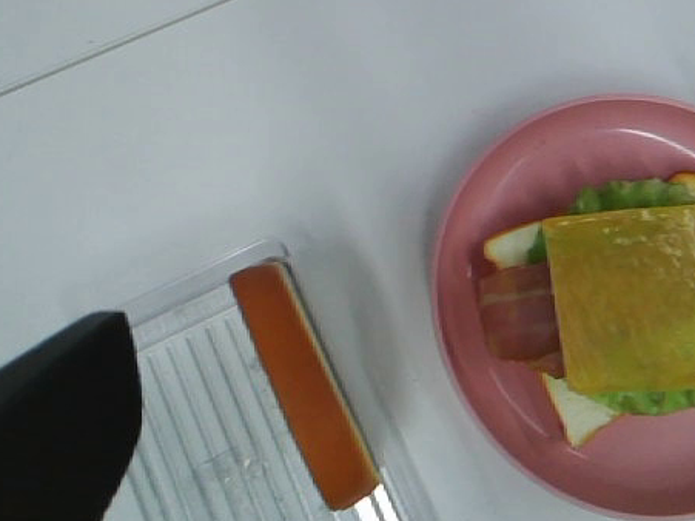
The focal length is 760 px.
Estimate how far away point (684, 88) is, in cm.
43.7
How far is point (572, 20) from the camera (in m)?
0.446
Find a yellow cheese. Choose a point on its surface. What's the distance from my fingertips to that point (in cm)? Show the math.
Where the fingertips would meet: pixel (443, 360), depth ≈ 12.1 cm
Yellow cheese: pixel (634, 278), depth ≈ 37.6 cm
Ahead = object depth − fingertip depth = 37.6 − 12.1 = 25.5 cm
Right of the fingertips ≈ 9.4 cm
Down from the fingertips ≈ 2.6 cm
Total distance = √(ahead² + right² + down²) = √(25.5² + 9.4² + 2.6²) = 27.3 cm
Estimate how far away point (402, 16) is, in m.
0.446
